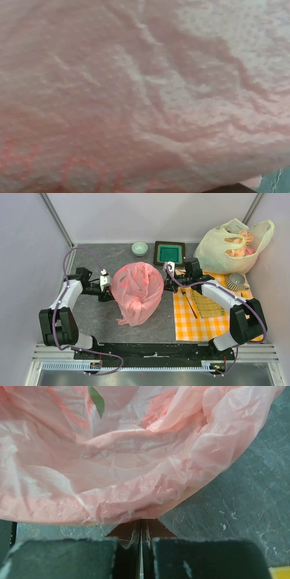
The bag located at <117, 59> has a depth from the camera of 6.3 centimetres.
